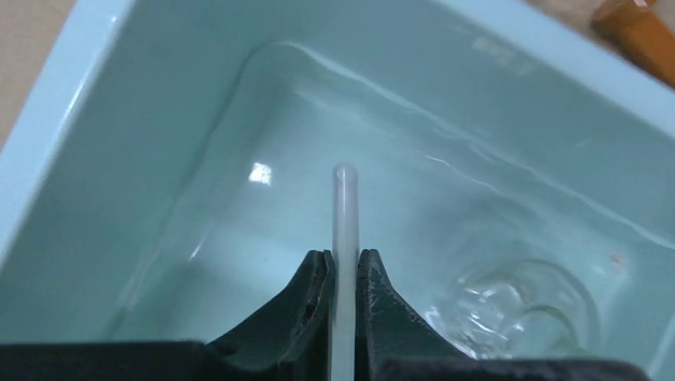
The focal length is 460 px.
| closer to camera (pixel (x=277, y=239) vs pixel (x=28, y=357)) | Pixel (x=28, y=357) |
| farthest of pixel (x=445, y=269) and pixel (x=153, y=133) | Pixel (x=445, y=269) |
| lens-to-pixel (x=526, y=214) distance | 26.2 centimeters |
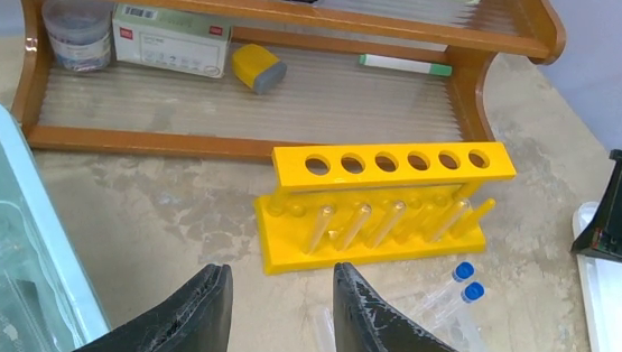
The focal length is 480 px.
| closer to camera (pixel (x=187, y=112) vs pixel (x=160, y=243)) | Pixel (x=160, y=243) |
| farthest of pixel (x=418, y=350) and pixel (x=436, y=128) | Pixel (x=436, y=128) |
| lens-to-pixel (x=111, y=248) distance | 41.2 centimeters |
